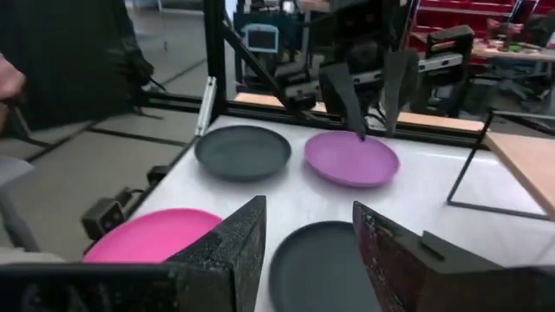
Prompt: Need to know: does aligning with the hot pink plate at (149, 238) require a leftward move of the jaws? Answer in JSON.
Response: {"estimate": true}

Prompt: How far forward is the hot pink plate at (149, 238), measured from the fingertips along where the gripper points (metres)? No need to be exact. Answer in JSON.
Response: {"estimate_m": 0.22}

